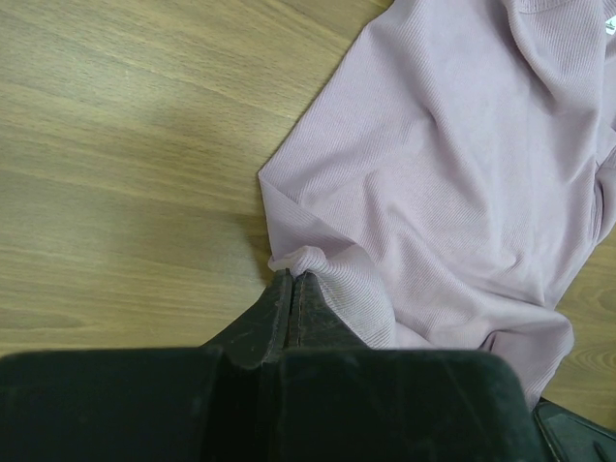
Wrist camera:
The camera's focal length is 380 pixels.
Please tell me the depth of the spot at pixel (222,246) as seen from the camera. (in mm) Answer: 236 millimetres
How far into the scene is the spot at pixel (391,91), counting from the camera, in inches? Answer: 9.4 inches
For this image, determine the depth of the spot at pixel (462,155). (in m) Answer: 0.250 metres
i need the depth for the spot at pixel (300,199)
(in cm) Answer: 23.5 centimetres
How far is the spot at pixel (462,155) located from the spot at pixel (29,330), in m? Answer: 0.282 metres
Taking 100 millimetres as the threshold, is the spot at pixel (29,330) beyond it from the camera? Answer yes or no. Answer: Yes
